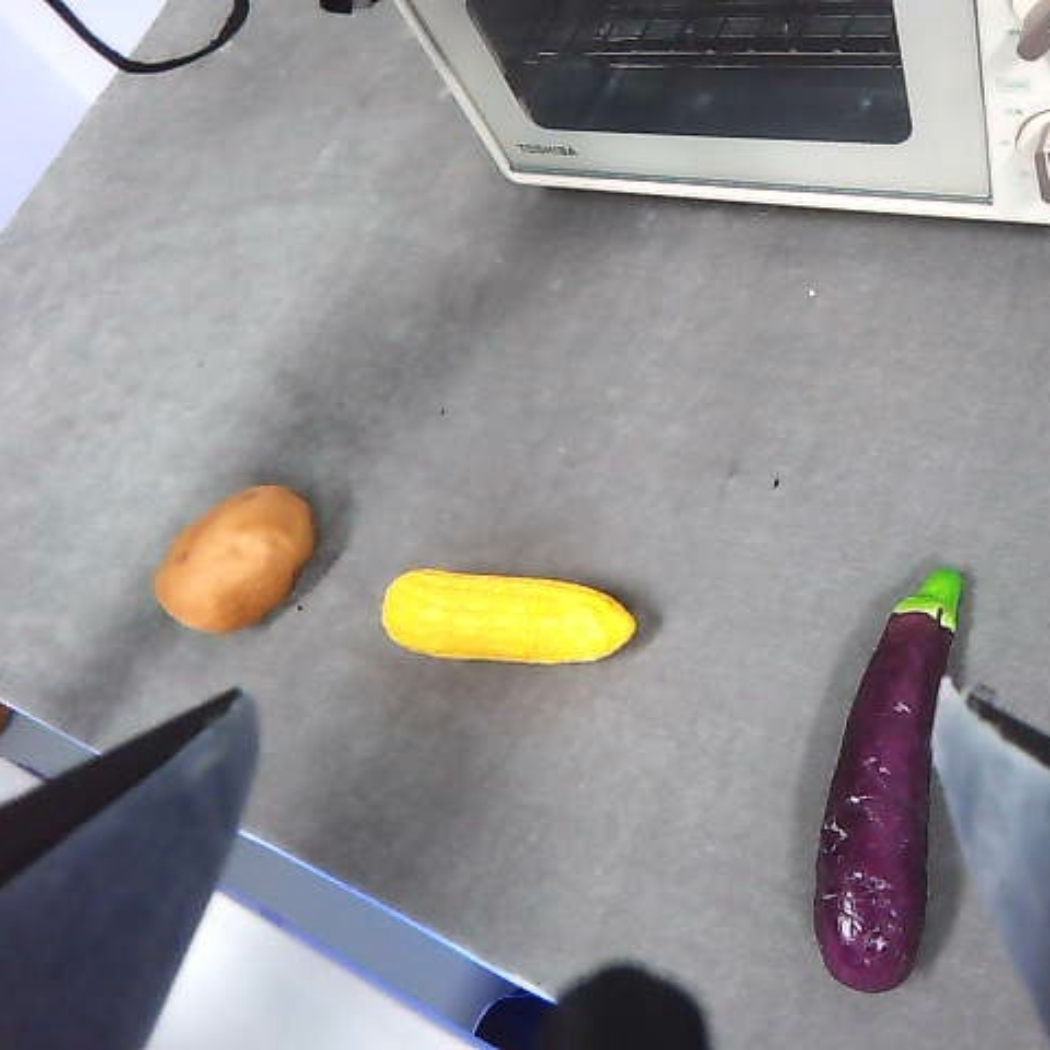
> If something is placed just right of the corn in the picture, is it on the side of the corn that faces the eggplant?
yes
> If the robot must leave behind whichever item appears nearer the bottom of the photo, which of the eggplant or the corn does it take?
the corn
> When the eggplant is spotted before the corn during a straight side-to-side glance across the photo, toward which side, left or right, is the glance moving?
left
